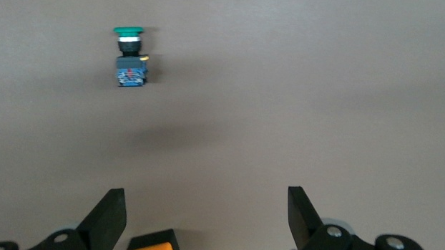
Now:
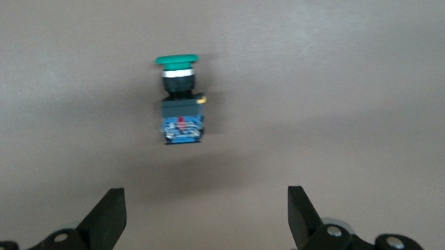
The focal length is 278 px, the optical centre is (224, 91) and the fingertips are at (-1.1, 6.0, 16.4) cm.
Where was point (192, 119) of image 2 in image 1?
[137, 71]
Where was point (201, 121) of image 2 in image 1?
[144, 72]
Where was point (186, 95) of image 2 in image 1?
[134, 54]
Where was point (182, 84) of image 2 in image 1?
[131, 47]
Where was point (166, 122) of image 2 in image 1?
[119, 72]
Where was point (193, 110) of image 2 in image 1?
[138, 64]
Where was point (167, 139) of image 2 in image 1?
[120, 83]
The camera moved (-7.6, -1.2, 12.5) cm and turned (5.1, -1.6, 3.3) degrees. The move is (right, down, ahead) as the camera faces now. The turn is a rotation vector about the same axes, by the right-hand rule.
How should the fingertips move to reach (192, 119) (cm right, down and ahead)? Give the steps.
Match in image 1: (137, 71)
Lens distortion: small
With the camera's turn undone = (137, 71) rotated by (-5.1, 1.6, -3.3) degrees = (145, 101)
Parallax in x = 145 - 192 = -47 px
Pixels from centre = 145 - 224 = -79 px
Depth = (focal length * move right - pixels from centre * move ahead) / parallax = (278 * (-7.6) - (-79) * 12.5) / (-47) = (-2112.8 - (-987.5)) / (-47) = -1125.3 / (-47) = 23.9 cm
Right of the camera = (x - centre x) * depth / focal length = (192 - 224) * 23.9 / 278 = -2.8 cm
Down from the camera = (y - centre y) * depth / focal length = (119 - 91) * 23.9 / 278 = 2.4 cm
From the fingertips = (right, down, depth) - fingertips = (-2.8, 2.4, 23.9) - (-1.1, 6.0, 16.4) = (-1.7, -3.6, 7.5) cm
Would closing now pinch that exact spot? no
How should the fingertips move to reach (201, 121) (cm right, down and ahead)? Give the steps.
Match in image 1: (144, 72)
Lens distortion: small
With the camera's turn undone = (144, 72) rotated by (-5.1, 1.6, -3.3) degrees = (152, 101)
Parallax in x = 152 - 201 = -49 px
Pixels from centre = 152 - 224 = -72 px
Depth = (focal length * move right - pixels from centre * move ahead) / parallax = (278 * (-7.6) - (-72) * 12.5) / (-49) = (-2112.8 - (-900)) / (-49) = -1212.8 / (-49) = 24.8 cm
Right of the camera = (x - centre x) * depth / focal length = (201 - 224) * 24.8 / 278 = -2.1 cm
Down from the camera = (y - centre y) * depth / focal length = (121 - 91) * 24.8 / 278 = 2.7 cm
From the fingertips = (right, down, depth) - fingertips = (-2.1, 2.7, 24.8) - (-1.1, 6.0, 16.4) = (-1.0, -3.3, 8.4) cm
Would closing now pinch that exact spot? no
